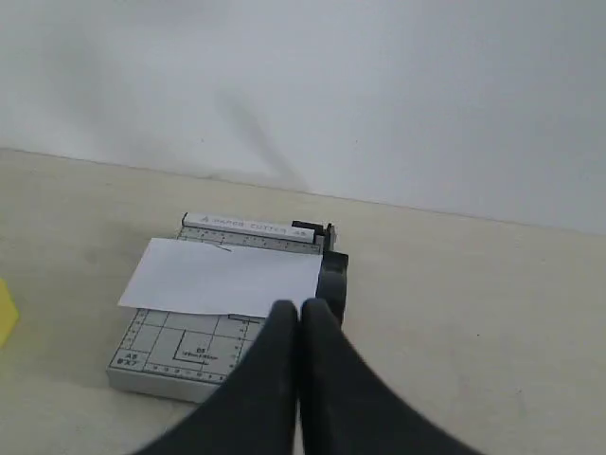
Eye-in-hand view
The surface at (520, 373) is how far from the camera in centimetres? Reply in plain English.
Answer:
Depth: 48 cm.
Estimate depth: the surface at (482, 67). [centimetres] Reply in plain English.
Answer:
Maybe 55 cm.
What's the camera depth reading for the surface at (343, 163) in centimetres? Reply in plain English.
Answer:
66 cm.
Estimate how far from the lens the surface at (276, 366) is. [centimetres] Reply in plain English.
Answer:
Close to 8 cm.
